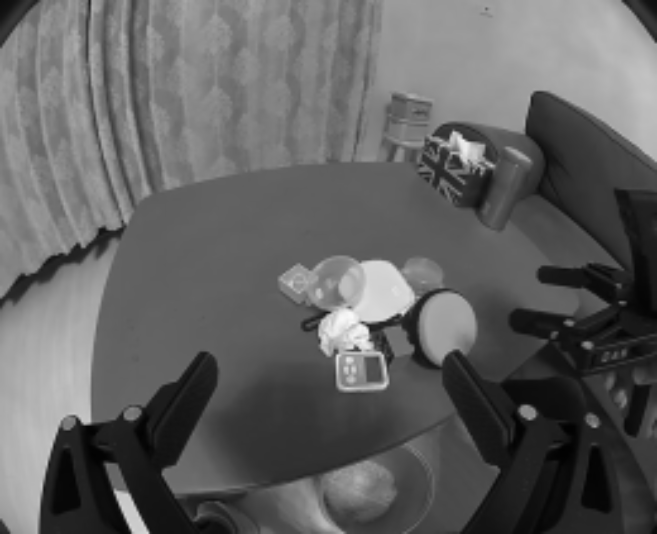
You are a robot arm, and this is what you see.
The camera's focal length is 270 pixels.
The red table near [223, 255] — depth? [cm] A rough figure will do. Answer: approx. 34 centimeters
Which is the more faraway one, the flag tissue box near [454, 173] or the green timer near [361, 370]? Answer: the flag tissue box
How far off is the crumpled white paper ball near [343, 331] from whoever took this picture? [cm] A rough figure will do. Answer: approx. 24 centimeters
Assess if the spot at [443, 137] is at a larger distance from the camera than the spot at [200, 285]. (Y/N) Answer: Y
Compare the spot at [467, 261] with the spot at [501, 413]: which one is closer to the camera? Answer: the spot at [501, 413]
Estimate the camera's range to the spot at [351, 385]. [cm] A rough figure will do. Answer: approx. 22 centimeters
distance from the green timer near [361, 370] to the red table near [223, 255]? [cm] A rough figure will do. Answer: approx. 23 centimeters
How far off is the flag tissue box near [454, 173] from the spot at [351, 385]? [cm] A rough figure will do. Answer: approx. 45 centimeters
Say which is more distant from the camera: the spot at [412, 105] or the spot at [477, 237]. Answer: the spot at [412, 105]
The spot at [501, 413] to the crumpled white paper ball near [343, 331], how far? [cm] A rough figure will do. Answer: approx. 18 centimeters
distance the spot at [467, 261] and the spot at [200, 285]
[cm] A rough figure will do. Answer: approx. 38 centimeters
